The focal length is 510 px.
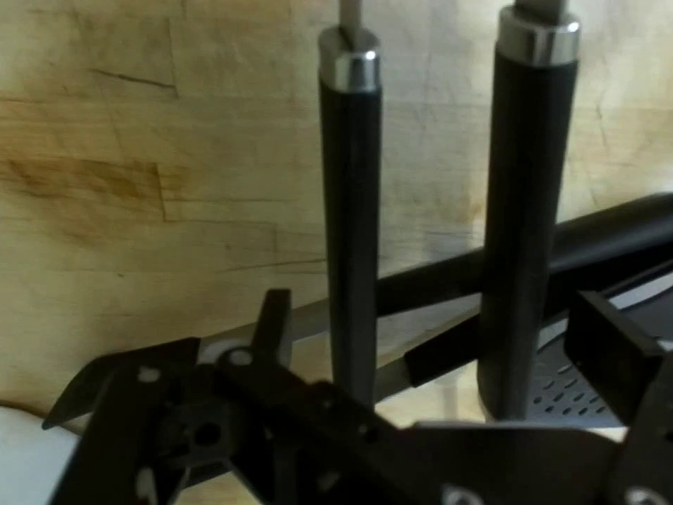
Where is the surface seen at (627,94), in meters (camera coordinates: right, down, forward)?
(0.096, -0.052, 0.172)

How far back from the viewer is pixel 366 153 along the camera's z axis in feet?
0.408

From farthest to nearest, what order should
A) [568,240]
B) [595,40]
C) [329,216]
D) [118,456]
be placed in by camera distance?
[568,240], [595,40], [329,216], [118,456]

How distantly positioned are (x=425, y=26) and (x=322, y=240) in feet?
0.271

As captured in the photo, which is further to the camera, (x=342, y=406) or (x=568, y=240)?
(x=568, y=240)

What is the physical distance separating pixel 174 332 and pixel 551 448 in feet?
0.553

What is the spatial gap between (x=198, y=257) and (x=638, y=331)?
0.148 meters

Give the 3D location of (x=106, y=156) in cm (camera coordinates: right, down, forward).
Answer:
(-7.8, -3.3, 17.3)

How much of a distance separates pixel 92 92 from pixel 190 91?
31mm

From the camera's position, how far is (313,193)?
0.186 meters

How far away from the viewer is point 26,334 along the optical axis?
217 mm

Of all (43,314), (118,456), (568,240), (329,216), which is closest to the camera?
(118,456)

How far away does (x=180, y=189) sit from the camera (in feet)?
0.596

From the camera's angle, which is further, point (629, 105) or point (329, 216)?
point (629, 105)

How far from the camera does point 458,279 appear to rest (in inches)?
7.55

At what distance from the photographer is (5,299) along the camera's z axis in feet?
0.676

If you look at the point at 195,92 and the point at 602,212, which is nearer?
the point at 195,92

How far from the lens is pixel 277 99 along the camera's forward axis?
0.166 metres

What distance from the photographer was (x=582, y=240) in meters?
0.186

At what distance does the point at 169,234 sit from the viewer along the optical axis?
0.630 feet

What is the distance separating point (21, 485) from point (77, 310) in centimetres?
7.7

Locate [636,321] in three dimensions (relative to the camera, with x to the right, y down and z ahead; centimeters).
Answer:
(11.0, 2.5, 19.0)

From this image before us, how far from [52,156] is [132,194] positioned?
27 millimetres
